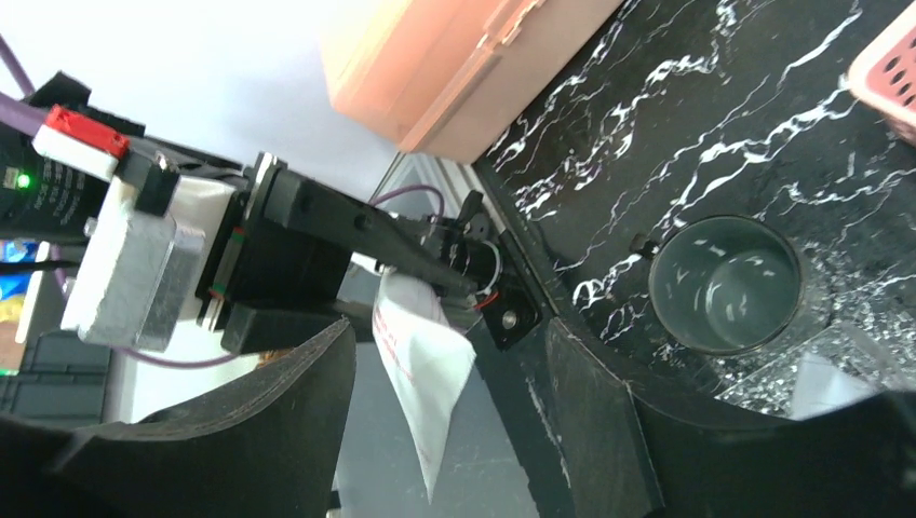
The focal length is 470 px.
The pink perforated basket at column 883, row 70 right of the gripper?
yes
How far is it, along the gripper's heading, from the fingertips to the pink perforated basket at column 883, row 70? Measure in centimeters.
16.5 cm or so.
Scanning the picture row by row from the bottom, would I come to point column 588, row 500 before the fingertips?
Yes.
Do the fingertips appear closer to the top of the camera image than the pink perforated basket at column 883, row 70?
No.
